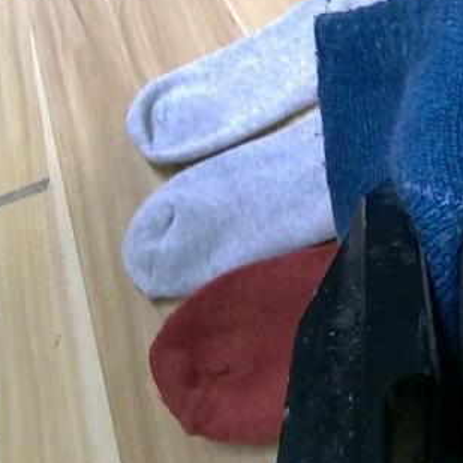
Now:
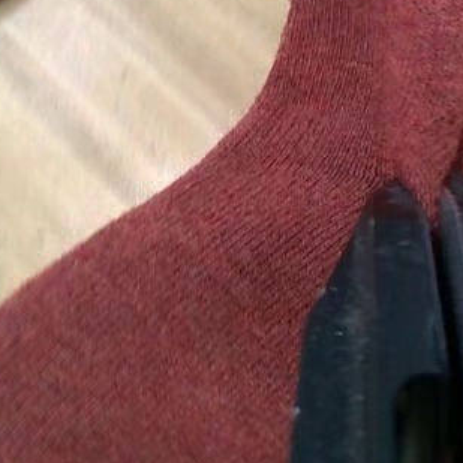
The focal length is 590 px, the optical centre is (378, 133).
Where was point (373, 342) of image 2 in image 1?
on the gripper
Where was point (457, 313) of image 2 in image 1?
on the gripper
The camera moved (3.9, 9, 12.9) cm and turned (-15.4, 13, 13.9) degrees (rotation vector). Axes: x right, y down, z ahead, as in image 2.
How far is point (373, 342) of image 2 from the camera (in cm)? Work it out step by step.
Match in image 1: it moves with the camera, so can't triangulate
Depth by eye ≈ 6.2 cm
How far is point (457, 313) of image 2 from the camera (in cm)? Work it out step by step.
Match in image 1: it moves with the camera, so can't triangulate
Depth by eye ≈ 6.7 cm
